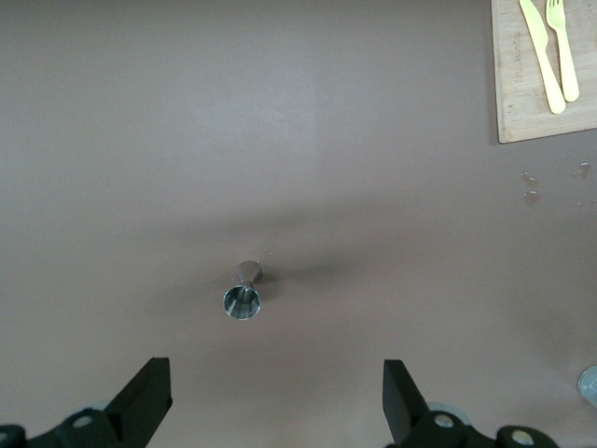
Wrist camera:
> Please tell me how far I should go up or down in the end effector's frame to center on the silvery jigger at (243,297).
It's 0.057 meters down in the gripper's frame.
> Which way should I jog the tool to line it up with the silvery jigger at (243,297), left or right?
I'm going with left.
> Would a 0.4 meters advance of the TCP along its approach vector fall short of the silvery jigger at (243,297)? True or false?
False
